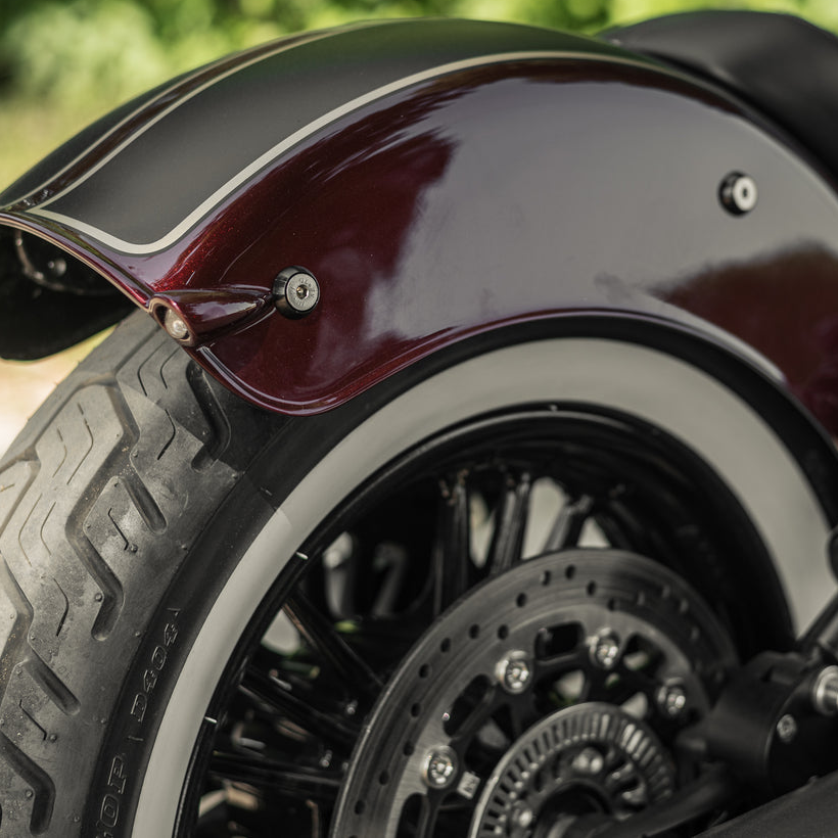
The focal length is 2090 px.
**depth of pixel (115, 533)**
111.4 cm

**Camera distance of the brake rotor?**
128.8 cm

**Going by depth from the camera, is pixel (319, 172) the nearer one relative to pixel (763, 629)?**
yes

**The spoke wheel: less than 62 cm from camera?**
no

**Estimate, in the real 3D scene, the distance from the spoke wheel at (484, 642) to the brake rotor at (539, 702).**
9.5 cm

**So how far away from us is pixel (342, 362) in this picture?**
111.5 cm

**I'm wondering how far pixel (763, 629) is from pixel (115, 533).**
45.4 cm

